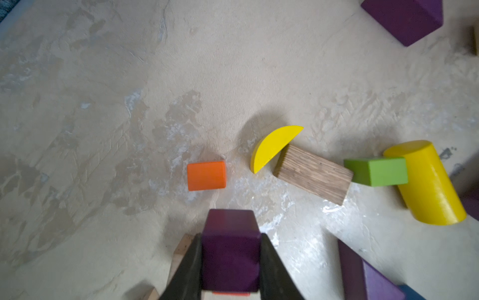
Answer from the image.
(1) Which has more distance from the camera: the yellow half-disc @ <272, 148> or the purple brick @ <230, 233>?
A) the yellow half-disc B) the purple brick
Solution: A
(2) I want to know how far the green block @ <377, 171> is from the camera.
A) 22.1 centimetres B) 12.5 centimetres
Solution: B
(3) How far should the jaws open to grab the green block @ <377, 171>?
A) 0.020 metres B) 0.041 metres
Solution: A
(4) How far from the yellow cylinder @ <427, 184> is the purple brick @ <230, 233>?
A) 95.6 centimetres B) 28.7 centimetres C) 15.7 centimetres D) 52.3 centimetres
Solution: C
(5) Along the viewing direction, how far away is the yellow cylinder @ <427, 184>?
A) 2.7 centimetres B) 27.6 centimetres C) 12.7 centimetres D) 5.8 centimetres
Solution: C
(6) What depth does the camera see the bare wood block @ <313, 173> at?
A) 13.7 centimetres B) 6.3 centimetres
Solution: A
